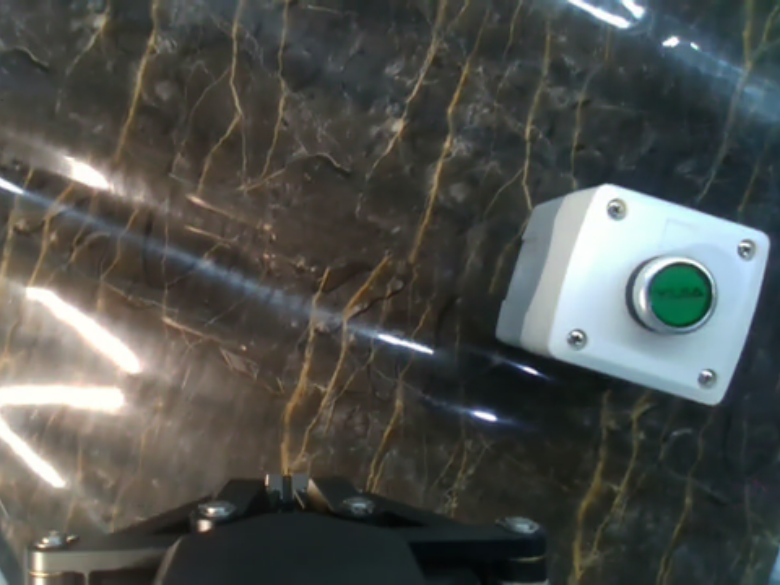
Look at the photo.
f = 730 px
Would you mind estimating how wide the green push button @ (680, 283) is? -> Approx. 2.3 centimeters.
